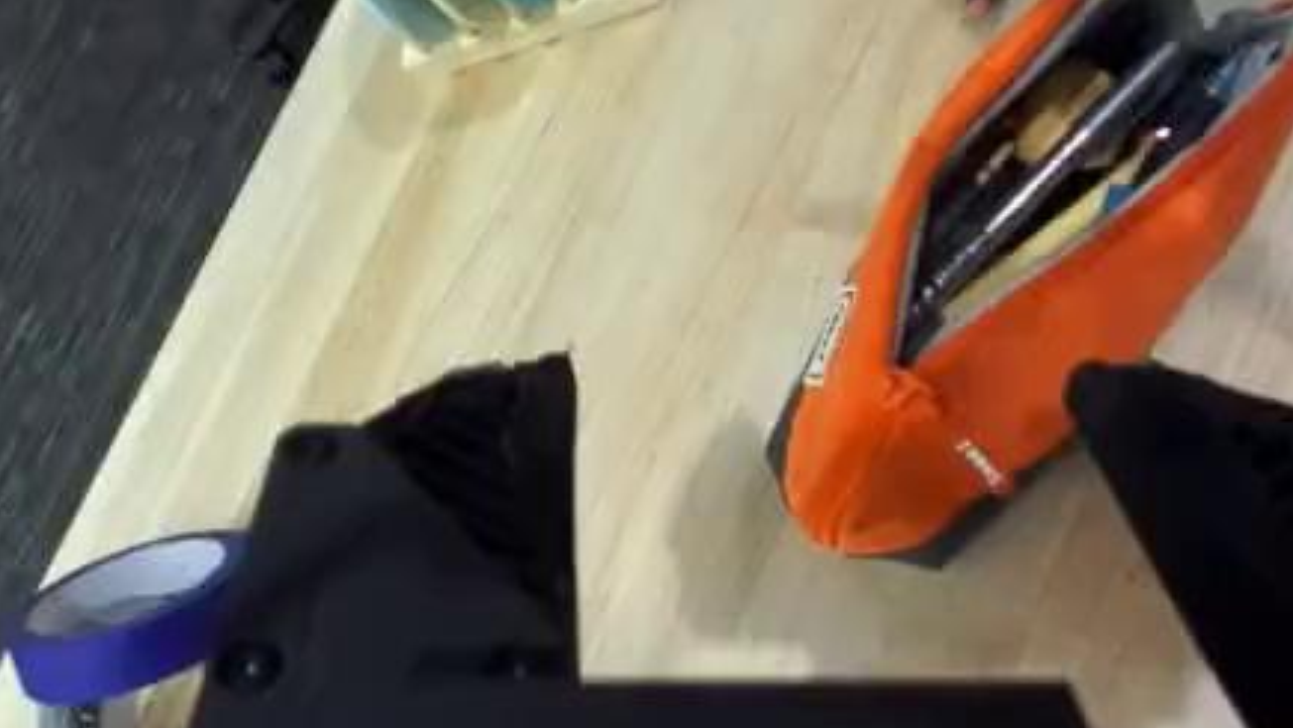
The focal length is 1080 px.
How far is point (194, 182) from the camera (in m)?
1.72
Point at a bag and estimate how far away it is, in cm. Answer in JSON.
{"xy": [1098, 147], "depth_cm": 37.5}
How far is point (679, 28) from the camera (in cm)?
48.3
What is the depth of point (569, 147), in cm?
48.8
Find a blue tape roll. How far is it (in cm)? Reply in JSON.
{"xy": [72, 652], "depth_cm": 40.1}
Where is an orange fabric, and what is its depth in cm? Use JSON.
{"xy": [887, 479], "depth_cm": 33.1}
